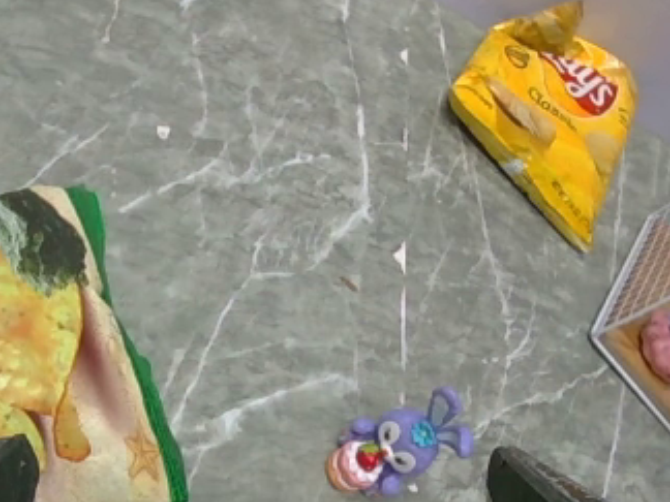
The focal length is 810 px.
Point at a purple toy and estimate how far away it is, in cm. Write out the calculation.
Position in the image: (381, 455)
Edges: (385, 415), (409, 478)
Apparent span = sqrt((409 - 385)^2 + (478 - 415)^2) = 67 px
Actual span ≈ 3.6 cm
Depth = focal length * actual span / apparent span = 810 * 3.6 / 67 = 43.5 cm
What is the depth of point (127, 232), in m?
0.442
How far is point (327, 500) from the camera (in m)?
0.442
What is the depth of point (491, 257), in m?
0.598
